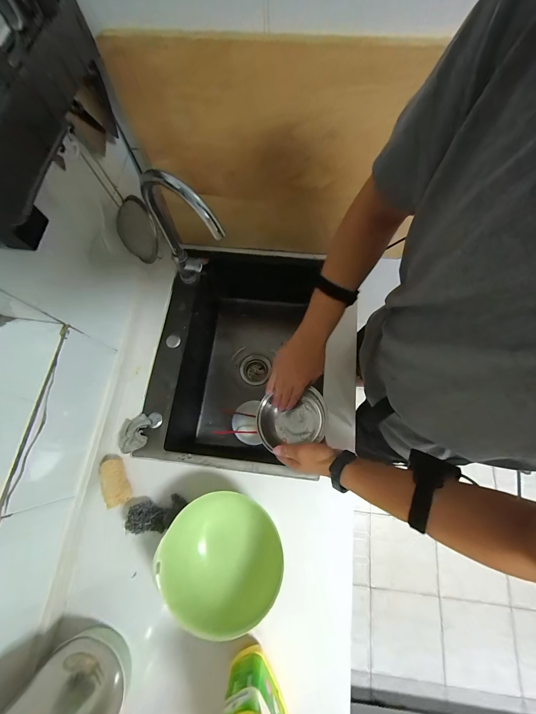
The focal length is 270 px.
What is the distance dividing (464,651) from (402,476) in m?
1.361

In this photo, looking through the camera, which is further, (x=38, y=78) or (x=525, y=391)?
(x=38, y=78)

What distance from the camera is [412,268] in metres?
0.346

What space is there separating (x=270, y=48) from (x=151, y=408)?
0.716m

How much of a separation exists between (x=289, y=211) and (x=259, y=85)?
232mm

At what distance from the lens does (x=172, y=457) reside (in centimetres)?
62.9

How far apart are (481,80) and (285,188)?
1.480ft

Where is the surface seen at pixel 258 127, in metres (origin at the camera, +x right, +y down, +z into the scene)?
(-0.018, -0.434, 0.501)

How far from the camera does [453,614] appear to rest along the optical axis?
3.674 feet

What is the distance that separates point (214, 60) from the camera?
412 mm

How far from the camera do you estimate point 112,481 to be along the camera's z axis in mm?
579

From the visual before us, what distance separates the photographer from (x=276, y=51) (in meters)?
0.411

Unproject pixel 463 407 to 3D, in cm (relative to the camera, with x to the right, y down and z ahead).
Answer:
(20.2, 5.2, 27.5)

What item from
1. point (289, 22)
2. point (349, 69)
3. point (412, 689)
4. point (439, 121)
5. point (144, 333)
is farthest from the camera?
point (412, 689)

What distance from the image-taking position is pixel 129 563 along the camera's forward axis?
22.56 inches

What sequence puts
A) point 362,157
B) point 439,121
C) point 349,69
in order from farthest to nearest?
point 362,157 → point 349,69 → point 439,121

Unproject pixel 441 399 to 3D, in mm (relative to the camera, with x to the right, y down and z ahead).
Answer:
(203, 50, 312)

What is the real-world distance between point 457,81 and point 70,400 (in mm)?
846

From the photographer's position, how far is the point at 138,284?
0.699m

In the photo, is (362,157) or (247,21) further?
(362,157)

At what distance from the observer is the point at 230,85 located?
0.446 m

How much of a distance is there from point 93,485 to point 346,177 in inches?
34.61

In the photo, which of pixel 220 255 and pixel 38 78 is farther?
pixel 220 255
